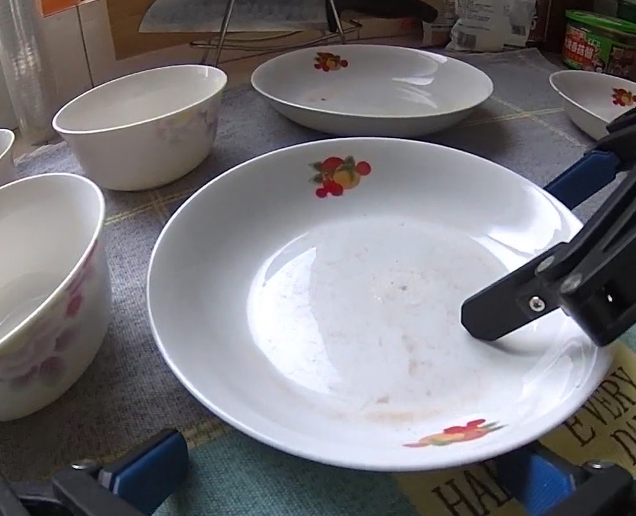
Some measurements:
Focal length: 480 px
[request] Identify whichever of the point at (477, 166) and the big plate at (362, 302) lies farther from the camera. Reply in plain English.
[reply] Depth comparison of the point at (477, 166) and the big plate at (362, 302): the farther is the point at (477, 166).
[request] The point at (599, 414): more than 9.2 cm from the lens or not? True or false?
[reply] true
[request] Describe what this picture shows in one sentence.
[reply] A black and blue gripper reaches over a white plate with fruit decorations, surrounded by other white dishes and bowls on a cloth-covered surface.
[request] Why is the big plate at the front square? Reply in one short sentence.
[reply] The plate at the front is actually round, not square.
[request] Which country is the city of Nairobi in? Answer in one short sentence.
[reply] Nairobi is in Kenya.
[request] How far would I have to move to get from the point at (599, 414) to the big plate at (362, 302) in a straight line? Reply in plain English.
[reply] distance from the point at (599, 414) to the big plate at (362, 302) is roughly 10 cm
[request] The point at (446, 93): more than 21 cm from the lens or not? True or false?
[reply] true
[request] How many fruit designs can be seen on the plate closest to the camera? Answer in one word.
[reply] Two
